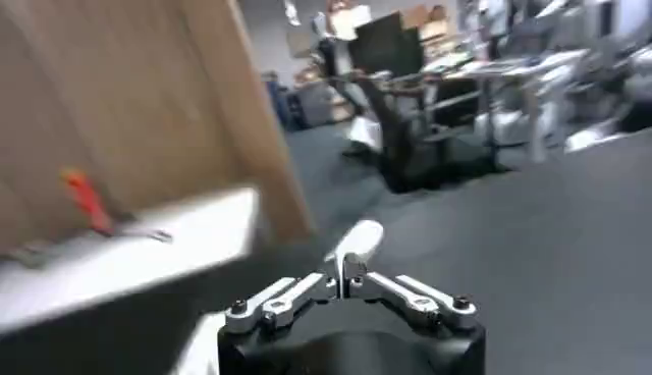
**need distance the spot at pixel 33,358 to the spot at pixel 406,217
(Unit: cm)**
65.6 cm

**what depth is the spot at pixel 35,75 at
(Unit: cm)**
117.7 cm

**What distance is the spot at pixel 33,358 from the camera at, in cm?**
53.6 cm

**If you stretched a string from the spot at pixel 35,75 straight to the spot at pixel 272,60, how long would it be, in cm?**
516.4 cm

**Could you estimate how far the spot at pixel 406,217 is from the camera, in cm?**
60.6 cm

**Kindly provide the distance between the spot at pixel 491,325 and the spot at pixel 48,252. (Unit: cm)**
130.2 cm

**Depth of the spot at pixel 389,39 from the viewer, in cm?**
224.1 cm

